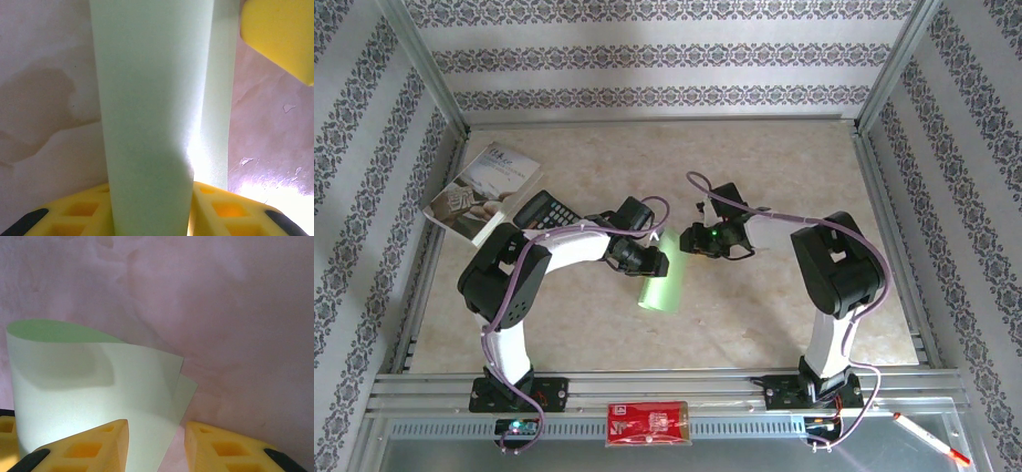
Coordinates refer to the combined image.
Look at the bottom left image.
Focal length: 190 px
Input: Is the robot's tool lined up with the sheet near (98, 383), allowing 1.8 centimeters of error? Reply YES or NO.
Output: NO
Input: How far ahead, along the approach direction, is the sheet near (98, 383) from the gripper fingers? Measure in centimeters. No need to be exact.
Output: 2 centimeters
